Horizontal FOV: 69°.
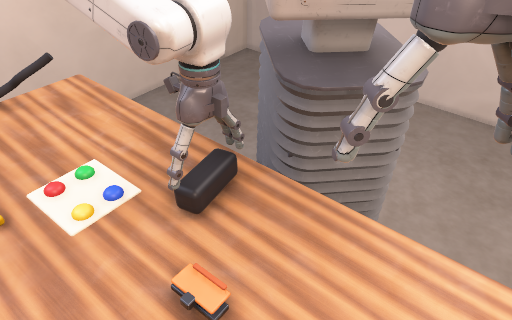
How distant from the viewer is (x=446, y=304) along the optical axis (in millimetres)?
512

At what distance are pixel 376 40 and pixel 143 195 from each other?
0.64m

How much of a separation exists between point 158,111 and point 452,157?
1728mm

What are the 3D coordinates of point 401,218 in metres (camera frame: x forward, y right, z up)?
(1.639, 0.644, -0.259)

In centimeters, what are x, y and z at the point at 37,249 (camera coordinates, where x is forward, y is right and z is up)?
(57.0, -33.6, -13.8)

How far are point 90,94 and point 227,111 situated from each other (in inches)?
21.20

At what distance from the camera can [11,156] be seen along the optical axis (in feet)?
2.46

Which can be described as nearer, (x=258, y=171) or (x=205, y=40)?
(x=205, y=40)

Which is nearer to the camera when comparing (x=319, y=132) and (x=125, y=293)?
(x=125, y=293)

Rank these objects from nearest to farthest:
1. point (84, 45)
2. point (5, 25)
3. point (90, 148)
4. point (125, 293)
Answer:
1. point (125, 293)
2. point (90, 148)
3. point (5, 25)
4. point (84, 45)

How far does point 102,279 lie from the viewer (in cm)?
53.1

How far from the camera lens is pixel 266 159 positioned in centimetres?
100.5

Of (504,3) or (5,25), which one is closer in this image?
(504,3)

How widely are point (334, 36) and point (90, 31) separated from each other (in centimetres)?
170.4

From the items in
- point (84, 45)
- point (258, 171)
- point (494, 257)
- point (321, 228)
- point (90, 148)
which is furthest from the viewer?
point (84, 45)

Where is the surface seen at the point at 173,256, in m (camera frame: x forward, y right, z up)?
(0.565, -0.126, -0.147)

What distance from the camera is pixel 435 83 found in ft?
7.75

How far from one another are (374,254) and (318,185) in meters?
0.30

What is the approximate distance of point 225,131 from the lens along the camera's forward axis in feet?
2.18

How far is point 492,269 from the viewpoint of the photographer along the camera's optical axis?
1.44 meters

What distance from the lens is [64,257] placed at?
1.836 ft

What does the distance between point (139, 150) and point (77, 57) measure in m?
1.55

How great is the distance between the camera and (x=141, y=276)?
536 millimetres
